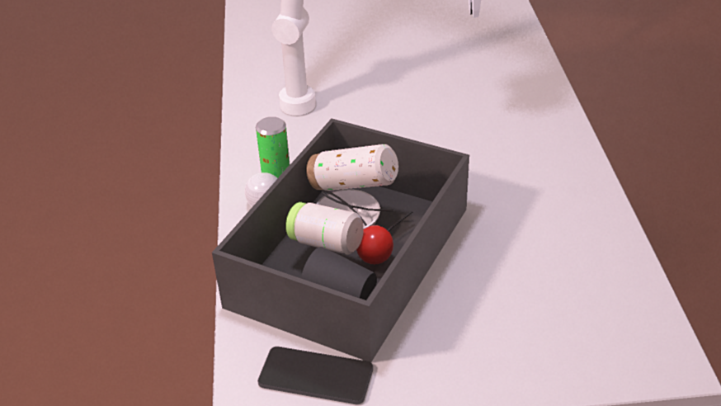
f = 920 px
the can at column 272, row 145 z-depth:
1.6 metres
the phone at column 316, row 375 observed depth:
1.3 metres
nearest pick (the jar at column 353, row 167, the point at column 153, row 242):
The jar at column 353, row 167
